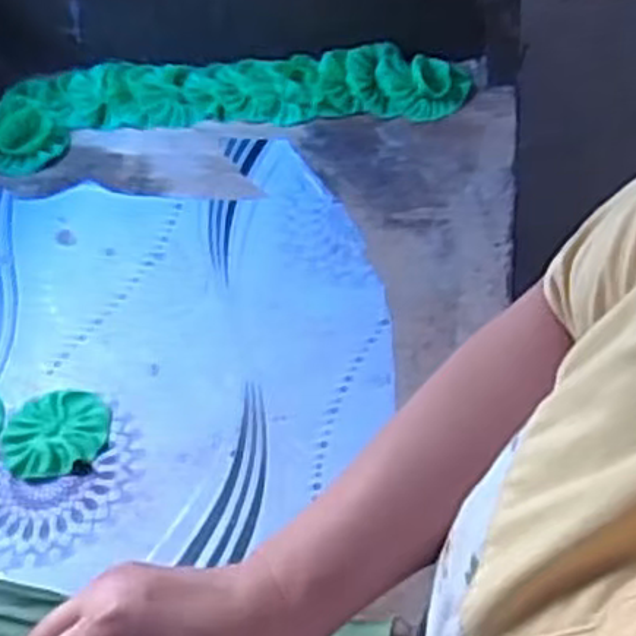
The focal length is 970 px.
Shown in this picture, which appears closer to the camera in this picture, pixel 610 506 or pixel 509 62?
pixel 610 506

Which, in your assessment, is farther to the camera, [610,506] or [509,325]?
[509,325]

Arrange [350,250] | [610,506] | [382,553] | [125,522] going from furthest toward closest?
[350,250] → [125,522] → [382,553] → [610,506]

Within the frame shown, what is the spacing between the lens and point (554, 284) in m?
0.417

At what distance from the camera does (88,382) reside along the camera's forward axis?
72.5cm

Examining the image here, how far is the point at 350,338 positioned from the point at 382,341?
24 mm

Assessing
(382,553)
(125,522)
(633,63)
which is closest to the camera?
(382,553)

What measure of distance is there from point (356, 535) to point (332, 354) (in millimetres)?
312

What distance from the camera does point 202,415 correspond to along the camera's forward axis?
0.695 metres

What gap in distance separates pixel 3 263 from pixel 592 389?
2.031ft

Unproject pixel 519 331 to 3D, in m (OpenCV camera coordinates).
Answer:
(0.088, 0.006, 0.421)

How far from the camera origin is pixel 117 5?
91.7 centimetres

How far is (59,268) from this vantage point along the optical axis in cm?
80.8

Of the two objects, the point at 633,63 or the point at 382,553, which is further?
the point at 633,63

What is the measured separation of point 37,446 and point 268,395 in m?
0.164

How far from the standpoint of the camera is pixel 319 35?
88.9cm

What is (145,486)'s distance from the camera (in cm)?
66.9

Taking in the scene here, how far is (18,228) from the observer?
83.5cm

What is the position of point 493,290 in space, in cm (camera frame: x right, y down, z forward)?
(13.1, -2.1, 72.0)

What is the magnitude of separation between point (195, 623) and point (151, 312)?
40.8 cm

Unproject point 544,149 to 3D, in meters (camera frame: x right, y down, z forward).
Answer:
(0.245, -0.182, 1.038)

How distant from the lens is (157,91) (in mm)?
897

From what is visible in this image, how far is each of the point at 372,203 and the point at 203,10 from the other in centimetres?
26.6
